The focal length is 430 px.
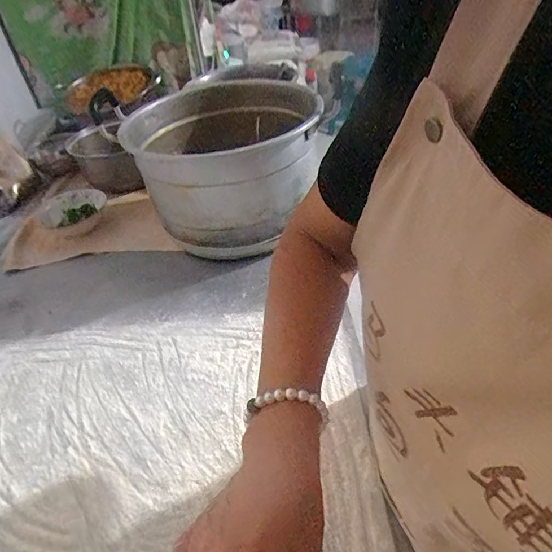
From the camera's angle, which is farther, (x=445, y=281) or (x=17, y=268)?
(x=17, y=268)

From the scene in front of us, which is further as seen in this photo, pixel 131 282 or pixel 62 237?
pixel 62 237

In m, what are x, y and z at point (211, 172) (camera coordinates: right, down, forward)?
(-0.097, -0.155, 0.642)

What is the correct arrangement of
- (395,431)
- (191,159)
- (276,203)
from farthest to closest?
(276,203), (191,159), (395,431)

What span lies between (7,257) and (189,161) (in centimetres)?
46.9

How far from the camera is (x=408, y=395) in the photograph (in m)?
0.253

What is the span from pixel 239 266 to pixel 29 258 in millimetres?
421

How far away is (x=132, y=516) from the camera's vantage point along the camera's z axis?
1.511 feet

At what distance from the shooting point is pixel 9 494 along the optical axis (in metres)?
0.494

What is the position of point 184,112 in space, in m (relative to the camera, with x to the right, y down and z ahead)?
(-0.189, -0.340, 0.885)

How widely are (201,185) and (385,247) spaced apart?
18.03 inches

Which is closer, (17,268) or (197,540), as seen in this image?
(197,540)

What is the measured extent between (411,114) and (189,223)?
0.553 metres

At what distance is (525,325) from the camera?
16.9 centimetres

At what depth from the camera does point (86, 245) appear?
86.3cm

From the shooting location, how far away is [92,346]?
25.53 inches

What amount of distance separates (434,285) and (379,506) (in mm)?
329

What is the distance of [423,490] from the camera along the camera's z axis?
28.8 cm

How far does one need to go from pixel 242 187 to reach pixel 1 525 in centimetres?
52.5

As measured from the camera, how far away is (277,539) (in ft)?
0.771

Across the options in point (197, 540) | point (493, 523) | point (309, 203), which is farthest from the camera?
point (309, 203)

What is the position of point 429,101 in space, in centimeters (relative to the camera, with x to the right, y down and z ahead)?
(7.8, -8.8, 21.5)

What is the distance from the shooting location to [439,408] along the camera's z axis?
0.232 meters
